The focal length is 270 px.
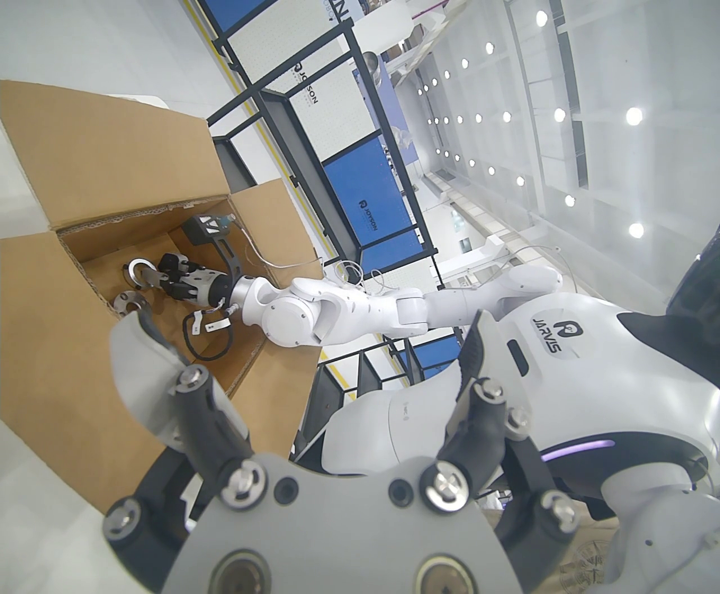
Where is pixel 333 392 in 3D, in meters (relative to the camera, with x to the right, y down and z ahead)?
(-0.076, 0.691, 2.047)

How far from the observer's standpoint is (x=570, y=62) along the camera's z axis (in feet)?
11.33

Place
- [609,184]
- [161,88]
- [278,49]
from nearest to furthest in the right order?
1. [161,88]
2. [278,49]
3. [609,184]

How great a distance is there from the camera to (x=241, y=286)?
399mm

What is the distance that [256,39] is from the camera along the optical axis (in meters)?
2.33

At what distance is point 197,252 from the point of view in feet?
1.68

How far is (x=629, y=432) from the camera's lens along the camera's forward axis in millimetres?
271

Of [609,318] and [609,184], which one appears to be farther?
[609,184]

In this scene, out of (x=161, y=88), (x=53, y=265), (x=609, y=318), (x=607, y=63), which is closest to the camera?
(x=53, y=265)

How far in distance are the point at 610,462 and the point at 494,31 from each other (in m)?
6.35

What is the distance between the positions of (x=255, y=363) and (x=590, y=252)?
602.6 cm

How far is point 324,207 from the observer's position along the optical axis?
3.484 ft

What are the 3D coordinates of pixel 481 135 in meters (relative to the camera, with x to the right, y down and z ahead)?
(2.956, -3.584, 5.616)

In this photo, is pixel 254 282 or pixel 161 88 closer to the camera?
pixel 254 282

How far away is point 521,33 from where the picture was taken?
373.5 centimetres

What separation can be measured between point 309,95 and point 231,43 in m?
0.84

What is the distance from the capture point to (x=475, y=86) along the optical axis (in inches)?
198.33

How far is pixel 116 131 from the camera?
259 mm

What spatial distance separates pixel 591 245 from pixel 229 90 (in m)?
5.91

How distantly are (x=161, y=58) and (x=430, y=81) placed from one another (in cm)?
604.1

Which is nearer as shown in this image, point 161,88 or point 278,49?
point 161,88

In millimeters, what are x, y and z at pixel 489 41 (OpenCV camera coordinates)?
(2475, -4437, 4234)

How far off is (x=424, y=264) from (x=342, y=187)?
1.56 m
